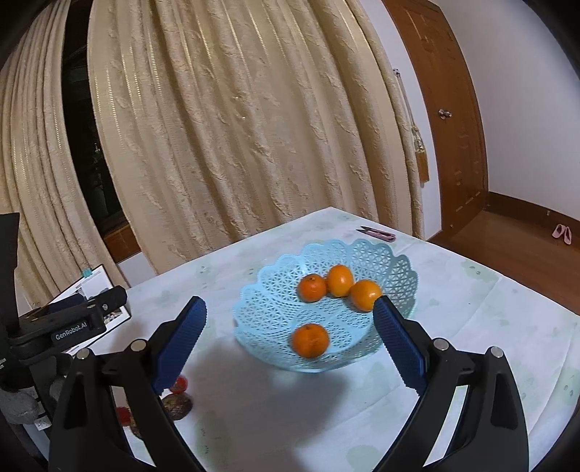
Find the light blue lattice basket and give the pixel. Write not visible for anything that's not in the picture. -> (363, 251)
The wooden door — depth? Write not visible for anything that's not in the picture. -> 44.9 in.
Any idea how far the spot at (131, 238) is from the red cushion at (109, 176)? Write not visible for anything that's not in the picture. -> not visible
